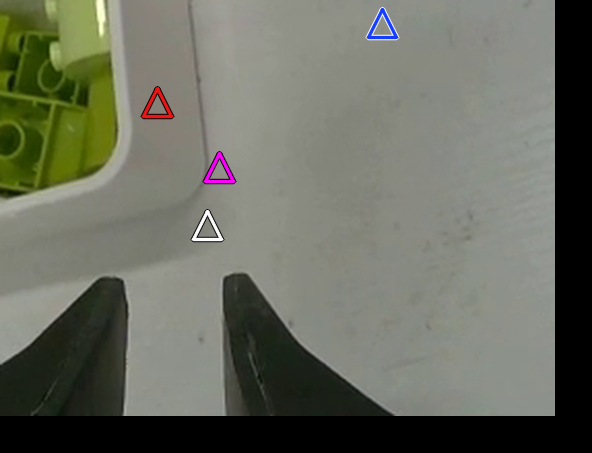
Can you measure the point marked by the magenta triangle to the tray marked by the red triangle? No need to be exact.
about 4 cm
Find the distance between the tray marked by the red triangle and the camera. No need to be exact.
about 25 cm
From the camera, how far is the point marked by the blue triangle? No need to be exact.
about 26 cm
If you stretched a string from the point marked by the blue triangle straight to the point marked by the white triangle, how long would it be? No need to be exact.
about 9 cm
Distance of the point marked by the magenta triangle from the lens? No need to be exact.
about 28 cm
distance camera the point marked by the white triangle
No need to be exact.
about 28 cm
